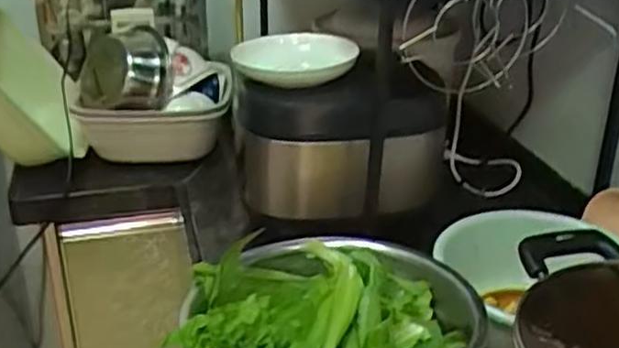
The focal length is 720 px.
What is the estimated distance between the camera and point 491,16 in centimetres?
83.3

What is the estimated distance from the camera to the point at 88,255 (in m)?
1.226

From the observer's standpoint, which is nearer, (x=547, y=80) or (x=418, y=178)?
(x=418, y=178)

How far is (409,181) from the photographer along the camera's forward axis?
3.205 feet

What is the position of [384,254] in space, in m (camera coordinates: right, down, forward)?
(0.086, 0.091, 0.820)

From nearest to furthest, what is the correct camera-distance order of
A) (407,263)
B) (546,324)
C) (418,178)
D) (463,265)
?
(546,324) → (407,263) → (463,265) → (418,178)

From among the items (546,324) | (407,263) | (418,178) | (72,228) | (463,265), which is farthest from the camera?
(72,228)

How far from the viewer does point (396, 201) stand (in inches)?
37.46

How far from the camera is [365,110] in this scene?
809 mm

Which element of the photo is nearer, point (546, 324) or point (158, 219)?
point (546, 324)

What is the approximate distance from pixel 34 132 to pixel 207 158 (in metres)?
0.262

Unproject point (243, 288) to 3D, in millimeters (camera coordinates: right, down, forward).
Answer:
(-72, 125, 783)

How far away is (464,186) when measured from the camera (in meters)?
1.087

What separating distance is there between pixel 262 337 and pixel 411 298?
0.617 ft

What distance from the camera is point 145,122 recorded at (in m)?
1.081

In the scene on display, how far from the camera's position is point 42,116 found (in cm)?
111.3

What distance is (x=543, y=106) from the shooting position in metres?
1.172

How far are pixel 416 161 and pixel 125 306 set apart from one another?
1.966ft

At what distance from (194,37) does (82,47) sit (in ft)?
0.686

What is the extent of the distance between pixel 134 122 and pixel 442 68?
50.2 cm

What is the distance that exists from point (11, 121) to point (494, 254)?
2.351 feet

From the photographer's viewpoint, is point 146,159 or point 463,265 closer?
point 463,265

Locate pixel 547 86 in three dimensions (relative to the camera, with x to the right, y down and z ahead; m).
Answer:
(0.384, -0.141, 1.163)
